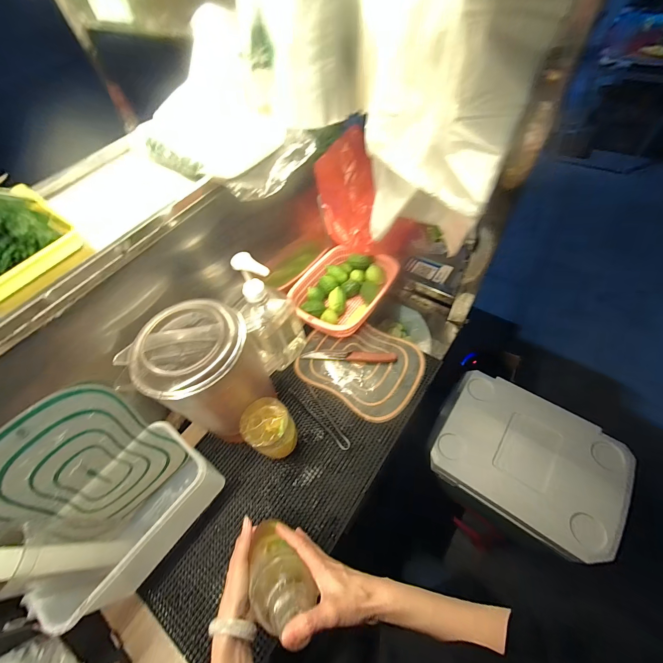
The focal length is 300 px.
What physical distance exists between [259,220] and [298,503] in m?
0.574

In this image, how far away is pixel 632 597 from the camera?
1407 mm

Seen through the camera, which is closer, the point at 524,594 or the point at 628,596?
the point at 524,594

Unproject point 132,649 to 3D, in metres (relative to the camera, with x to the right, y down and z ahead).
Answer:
(-0.313, 0.500, 0.476)

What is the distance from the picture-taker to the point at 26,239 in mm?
412

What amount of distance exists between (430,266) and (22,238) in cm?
82.6

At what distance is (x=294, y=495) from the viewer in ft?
1.888

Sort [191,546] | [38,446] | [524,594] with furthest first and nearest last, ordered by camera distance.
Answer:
[524,594] > [191,546] > [38,446]

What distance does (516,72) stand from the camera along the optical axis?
0.347 metres

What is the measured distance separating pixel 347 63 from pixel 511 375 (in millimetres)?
1138

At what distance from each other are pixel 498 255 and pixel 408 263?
170.1cm

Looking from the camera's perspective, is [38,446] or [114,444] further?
[114,444]

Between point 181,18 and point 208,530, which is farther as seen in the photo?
point 181,18

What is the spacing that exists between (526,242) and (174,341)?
2.325 m

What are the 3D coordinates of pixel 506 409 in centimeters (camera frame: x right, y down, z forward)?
(46.8, 20.8, 80.8)

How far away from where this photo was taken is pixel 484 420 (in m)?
0.800

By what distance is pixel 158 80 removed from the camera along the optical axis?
1.066 m

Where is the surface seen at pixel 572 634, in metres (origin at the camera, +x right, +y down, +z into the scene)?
(0.892, 1.124, 1.122)

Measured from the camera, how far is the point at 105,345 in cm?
48.2

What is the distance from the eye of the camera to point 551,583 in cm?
117.3

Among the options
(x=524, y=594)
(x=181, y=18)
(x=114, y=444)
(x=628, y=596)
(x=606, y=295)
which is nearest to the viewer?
(x=114, y=444)

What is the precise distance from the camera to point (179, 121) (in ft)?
2.149
